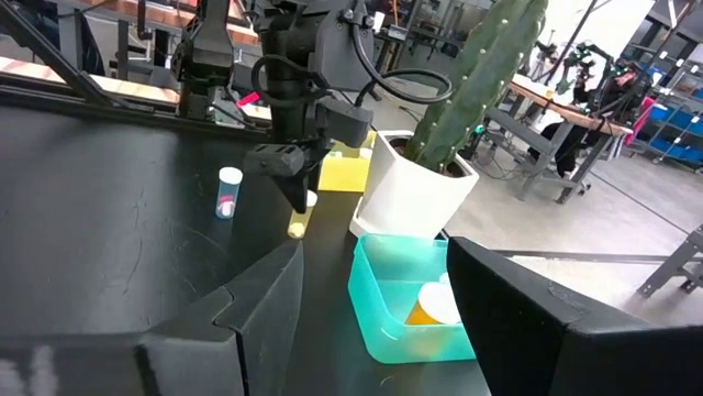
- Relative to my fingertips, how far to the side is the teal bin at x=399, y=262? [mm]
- Just about 49 mm to the right.
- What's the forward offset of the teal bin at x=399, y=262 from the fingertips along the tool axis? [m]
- About 0.278 m.
